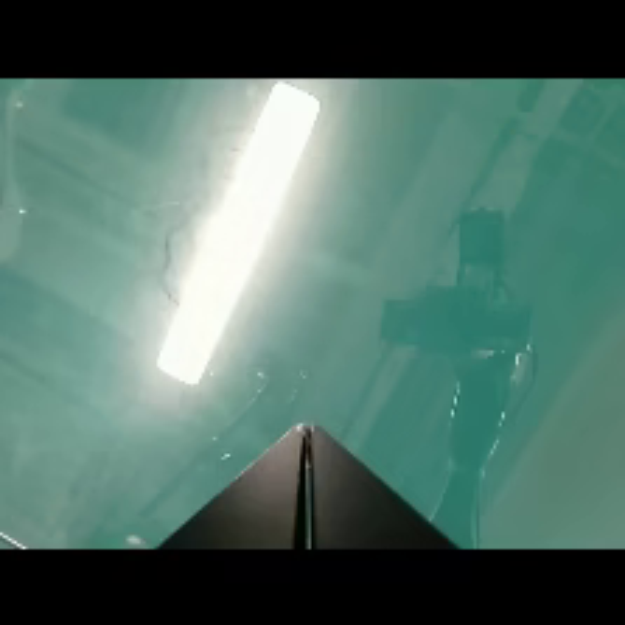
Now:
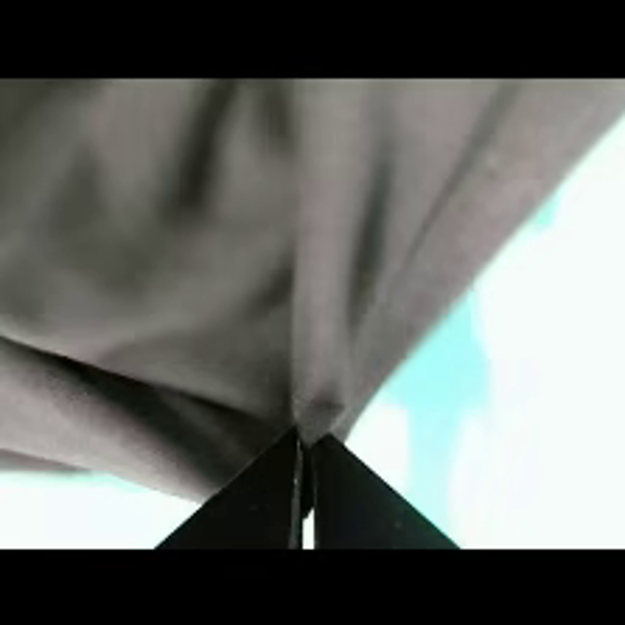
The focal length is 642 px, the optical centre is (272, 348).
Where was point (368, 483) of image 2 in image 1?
on the gripper
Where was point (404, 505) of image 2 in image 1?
on the gripper
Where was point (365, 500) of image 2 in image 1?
on the gripper
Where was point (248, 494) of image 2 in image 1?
on the gripper
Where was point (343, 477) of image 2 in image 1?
on the gripper
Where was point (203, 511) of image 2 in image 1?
on the gripper
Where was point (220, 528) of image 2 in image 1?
on the gripper
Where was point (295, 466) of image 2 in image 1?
on the gripper
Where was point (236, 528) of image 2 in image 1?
on the gripper
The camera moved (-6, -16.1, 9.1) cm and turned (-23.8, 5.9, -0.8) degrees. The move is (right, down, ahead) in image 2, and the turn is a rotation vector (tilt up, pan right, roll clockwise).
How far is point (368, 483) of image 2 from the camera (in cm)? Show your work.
In image 1: it moves with the camera, so can't triangulate
Depth ≈ 12.7 cm
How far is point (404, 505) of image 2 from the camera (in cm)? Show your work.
In image 1: it moves with the camera, so can't triangulate
Depth ≈ 11.7 cm
